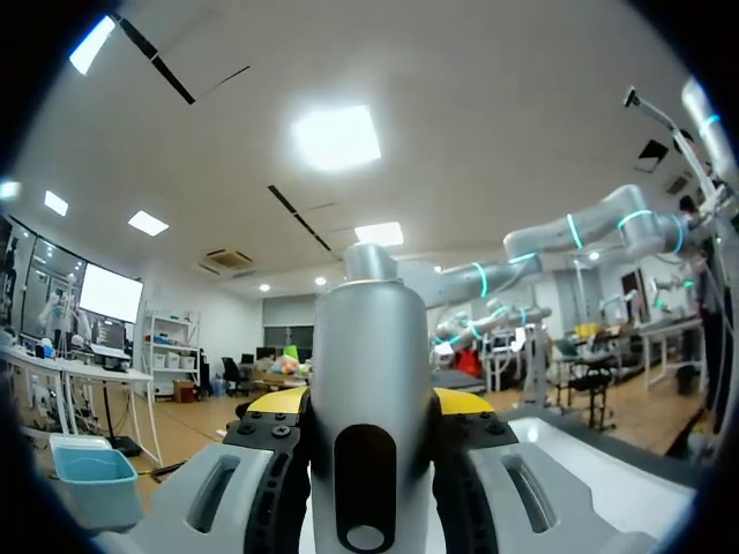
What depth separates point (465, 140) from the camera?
1.800m

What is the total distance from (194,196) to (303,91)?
69.99 inches

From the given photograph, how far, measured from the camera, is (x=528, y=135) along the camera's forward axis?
63.64 inches

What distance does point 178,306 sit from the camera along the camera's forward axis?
3.602 m

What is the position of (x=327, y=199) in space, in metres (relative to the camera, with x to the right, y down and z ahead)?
(-0.534, -0.969, 2.577)

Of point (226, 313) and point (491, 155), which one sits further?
point (226, 313)

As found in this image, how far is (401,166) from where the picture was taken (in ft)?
7.106

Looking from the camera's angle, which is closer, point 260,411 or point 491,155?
point 260,411

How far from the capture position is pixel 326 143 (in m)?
1.723

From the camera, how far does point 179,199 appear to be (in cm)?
204.2

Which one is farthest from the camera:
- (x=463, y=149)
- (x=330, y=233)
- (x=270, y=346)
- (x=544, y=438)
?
(x=270, y=346)

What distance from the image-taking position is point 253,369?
172.04 inches

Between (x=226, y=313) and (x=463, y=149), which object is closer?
(x=463, y=149)

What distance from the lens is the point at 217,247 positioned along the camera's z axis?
3.290 meters

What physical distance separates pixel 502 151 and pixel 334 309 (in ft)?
8.365

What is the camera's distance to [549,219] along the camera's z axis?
2953mm

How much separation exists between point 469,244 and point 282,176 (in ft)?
9.863

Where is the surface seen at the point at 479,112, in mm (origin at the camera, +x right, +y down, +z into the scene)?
(846, -1406, 1481)

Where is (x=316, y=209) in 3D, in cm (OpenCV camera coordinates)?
(-69.0, -90.5, 274.6)

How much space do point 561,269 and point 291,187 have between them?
5787 millimetres

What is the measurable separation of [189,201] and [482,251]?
4486 millimetres

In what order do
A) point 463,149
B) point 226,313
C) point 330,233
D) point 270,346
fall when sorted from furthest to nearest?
point 270,346 → point 226,313 → point 330,233 → point 463,149

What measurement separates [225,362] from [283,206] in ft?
12.639
